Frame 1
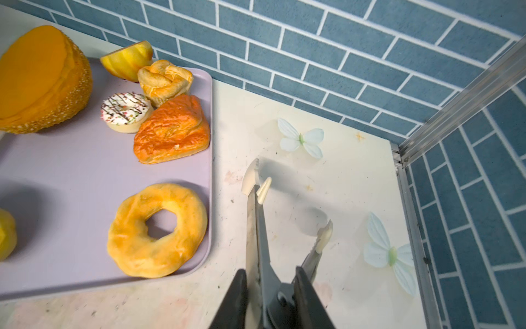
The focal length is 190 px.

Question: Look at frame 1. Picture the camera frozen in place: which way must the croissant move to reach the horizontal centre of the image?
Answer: right

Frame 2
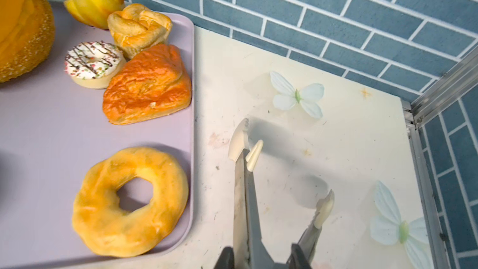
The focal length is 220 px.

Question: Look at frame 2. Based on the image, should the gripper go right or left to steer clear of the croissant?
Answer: right

